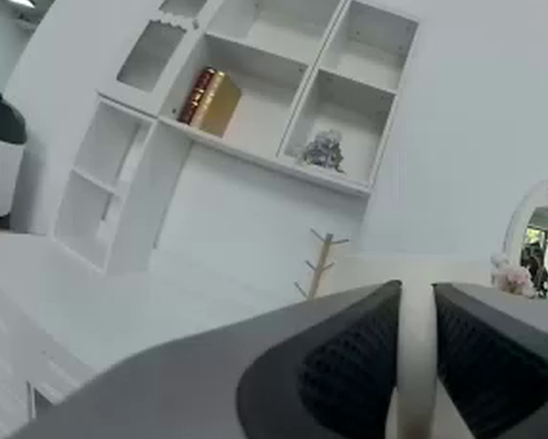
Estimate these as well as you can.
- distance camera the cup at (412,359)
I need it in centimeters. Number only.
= 11.5
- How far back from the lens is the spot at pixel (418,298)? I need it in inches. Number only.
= 4.5
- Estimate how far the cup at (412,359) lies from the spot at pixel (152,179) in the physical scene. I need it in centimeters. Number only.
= 103.8
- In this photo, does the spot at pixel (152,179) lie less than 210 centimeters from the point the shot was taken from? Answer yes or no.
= Yes.
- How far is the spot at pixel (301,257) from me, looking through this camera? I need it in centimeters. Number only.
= 105.8
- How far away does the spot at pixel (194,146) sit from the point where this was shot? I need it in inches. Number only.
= 45.6
